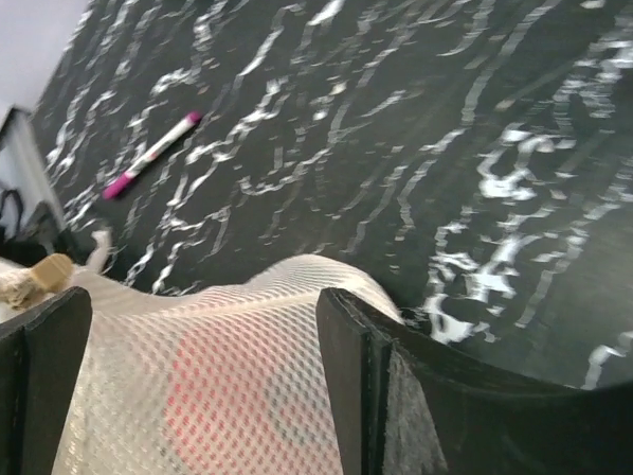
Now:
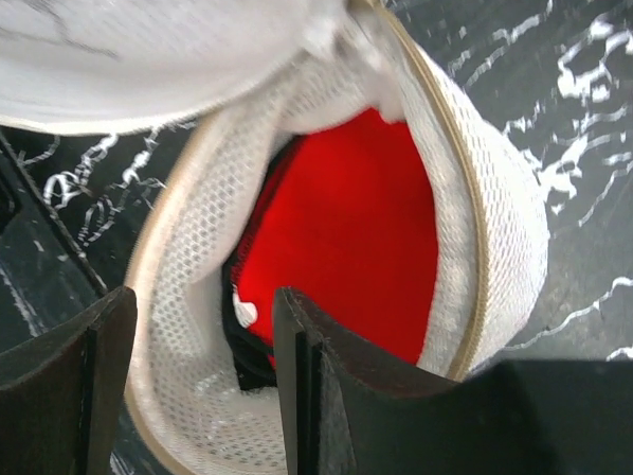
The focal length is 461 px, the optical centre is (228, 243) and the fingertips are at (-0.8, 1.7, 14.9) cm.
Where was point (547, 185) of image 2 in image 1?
[484, 285]
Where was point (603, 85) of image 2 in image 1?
[526, 185]
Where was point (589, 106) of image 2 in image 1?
[515, 205]
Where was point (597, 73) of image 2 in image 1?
[517, 175]
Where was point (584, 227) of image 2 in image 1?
[526, 327]
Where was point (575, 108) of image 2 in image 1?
[500, 209]
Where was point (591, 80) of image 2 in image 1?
[512, 181]
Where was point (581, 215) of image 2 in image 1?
[519, 315]
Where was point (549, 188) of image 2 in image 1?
[487, 288]
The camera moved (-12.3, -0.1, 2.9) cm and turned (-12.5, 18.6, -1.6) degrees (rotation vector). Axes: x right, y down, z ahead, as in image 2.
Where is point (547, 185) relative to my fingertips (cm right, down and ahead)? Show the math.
Match in image 1: (484, 285)
Lens distortion: small
With the camera's turn undone = (484, 285) rotated by (12.5, -18.6, 1.6) degrees = (313, 189)
Disparity in x = 313 - 547 = -234 px
Pixels from centre = 313 - 228 = 85 px
Depth = (focal length × move right - pixels from centre × move ahead) / disparity = (461 × (-12.3) - 85 × 2.9) / (-234) = (-5670.3 - 246.5) / (-234) = -5916.8 / (-234) = 25.3 cm
Right of the camera ≈ 17.8 cm
Down from the camera ≈ -3.2 cm
From the fingertips = (right, down, depth) - fingertips = (17.8, -3.2, 25.3) - (-0.8, 1.7, 14.9) = (18.6, -4.9, 10.4) cm
If I closed now, would that point be between the fingertips? no
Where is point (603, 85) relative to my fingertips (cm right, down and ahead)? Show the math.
Match in image 1: (526, 185)
Lens distortion: small
With the camera's turn undone = (526, 185) rotated by (12.5, -18.6, 1.6) degrees = (356, 99)
Disparity in x = 356 - 603 = -247 px
Pixels from centre = 356 - 228 = 128 px
Depth = (focal length × move right - pixels from centre × move ahead) / disparity = (461 × (-12.3) - 128 × 2.9) / (-247) = (-5670.3 - 371.2) / (-247) = -6041.5 / (-247) = 24.5 cm
Right of the camera ≈ 20.3 cm
Down from the camera ≈ -8.5 cm
From the fingertips = (right, down, depth) - fingertips = (20.3, -8.5, 24.5) - (-0.8, 1.7, 14.9) = (21.1, -10.2, 9.6) cm
If I closed now, would that point be between the fingertips? no
